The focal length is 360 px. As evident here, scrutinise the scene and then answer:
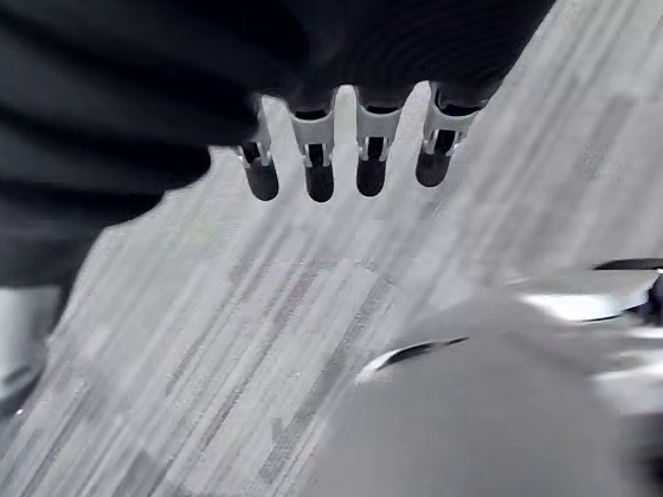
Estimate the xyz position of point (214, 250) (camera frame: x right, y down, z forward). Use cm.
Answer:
(-25.7, 0.4, 77.1)

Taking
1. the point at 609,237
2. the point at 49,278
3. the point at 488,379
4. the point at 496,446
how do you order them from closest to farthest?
the point at 49,278 < the point at 496,446 < the point at 488,379 < the point at 609,237

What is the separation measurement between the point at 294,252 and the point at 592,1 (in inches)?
29.76

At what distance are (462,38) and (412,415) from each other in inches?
8.37

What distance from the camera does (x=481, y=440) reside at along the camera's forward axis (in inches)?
7.53

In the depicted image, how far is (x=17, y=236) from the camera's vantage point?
0.317ft

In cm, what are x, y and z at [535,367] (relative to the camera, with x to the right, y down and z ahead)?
(12.1, 7.1, 22.1)

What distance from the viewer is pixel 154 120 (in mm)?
66

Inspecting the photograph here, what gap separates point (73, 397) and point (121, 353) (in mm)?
152

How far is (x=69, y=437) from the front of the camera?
0.740 metres

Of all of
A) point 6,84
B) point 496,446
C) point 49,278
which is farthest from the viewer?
point 496,446

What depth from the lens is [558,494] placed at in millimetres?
164

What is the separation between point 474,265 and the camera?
0.634 metres

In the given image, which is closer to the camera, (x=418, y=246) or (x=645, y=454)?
(x=645, y=454)

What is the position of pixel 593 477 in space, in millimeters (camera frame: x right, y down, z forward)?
(119, 104, 167)

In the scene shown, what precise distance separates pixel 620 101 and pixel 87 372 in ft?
3.916

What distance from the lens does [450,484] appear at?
0.180 meters

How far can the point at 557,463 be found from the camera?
0.171 metres

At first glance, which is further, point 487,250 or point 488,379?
point 487,250

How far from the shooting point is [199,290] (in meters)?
0.755

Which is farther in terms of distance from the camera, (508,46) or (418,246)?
(418,246)

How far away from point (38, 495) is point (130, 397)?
31.1 cm

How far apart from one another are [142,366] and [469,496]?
2.468ft
